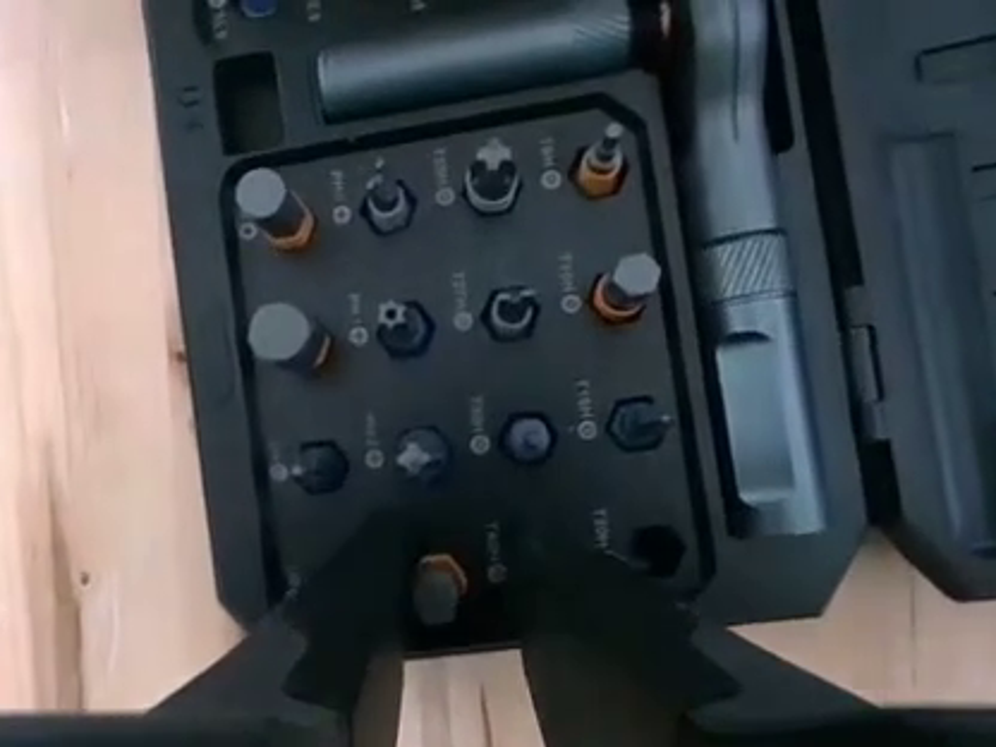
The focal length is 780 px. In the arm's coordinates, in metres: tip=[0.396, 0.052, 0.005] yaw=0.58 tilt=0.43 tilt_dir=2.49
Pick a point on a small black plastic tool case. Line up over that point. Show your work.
Small black plastic tool case: pixel (963, 111)
Where the gripper would land: (463, 565)
Error right in the picture ≈ 0.070 m
Error up in the picture ≈ 0.064 m
Picture right, in the arm's axes = (cos(yaw), sin(yaw)) = (cos(0.58), sin(0.58)) = (0.836, 0.548)
Picture up, in the arm's axes = (-sin(yaw), cos(yaw)) = (-0.548, 0.836)
Move = error right × picture right + error up × picture up = 0.070 × (0.836, 0.548) + 0.064 × (-0.548, 0.836) = (0.023, 0.092) m
New position = tip + move = (0.396, 0.052) + (0.023, 0.092) = (0.419, 0.144) m
Length of the move = √(0.023² + 0.092²) = 0.095 m
Lined up to begin with (within 0.02 m)? 0.095 ≥ 0.02, so no
